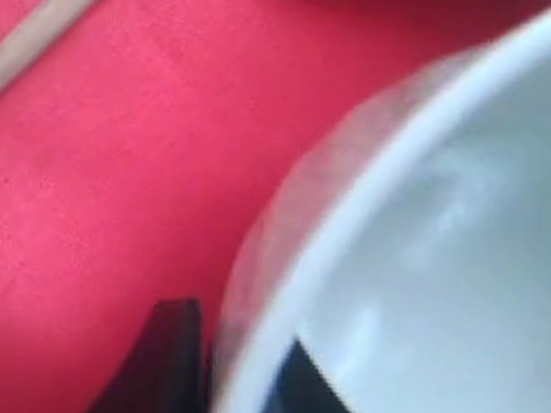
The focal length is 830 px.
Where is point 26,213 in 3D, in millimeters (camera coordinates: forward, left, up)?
(137, 41, -1)

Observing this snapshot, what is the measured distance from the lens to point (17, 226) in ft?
0.45

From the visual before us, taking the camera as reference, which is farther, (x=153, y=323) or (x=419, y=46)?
(x=419, y=46)

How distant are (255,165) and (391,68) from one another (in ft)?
0.09

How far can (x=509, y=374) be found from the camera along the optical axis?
14.9 centimetres

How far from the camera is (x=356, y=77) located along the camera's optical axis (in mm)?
143

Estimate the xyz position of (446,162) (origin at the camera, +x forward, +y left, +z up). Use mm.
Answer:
(136, -27, 7)

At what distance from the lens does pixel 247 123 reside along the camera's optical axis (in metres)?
0.14

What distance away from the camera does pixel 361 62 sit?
0.468 feet

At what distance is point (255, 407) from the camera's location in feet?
0.29

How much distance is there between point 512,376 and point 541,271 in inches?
0.74

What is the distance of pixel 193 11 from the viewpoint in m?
0.14

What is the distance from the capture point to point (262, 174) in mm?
143

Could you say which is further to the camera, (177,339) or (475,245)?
(475,245)

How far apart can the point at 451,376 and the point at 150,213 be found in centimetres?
5.8

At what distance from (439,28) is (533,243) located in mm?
39

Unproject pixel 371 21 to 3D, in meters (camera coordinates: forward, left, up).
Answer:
(0.141, -0.016, 0.031)

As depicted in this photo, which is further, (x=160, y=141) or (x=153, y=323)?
(x=160, y=141)

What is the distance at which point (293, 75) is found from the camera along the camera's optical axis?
14.1 cm

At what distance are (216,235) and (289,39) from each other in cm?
3.6
